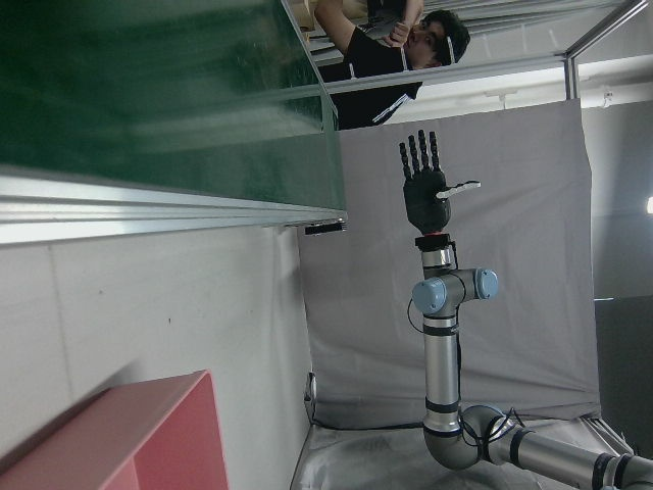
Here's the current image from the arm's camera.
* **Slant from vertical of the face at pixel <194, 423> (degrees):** 0
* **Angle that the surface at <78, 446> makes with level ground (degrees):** 87
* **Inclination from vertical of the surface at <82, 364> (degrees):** 90
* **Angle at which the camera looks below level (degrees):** 8
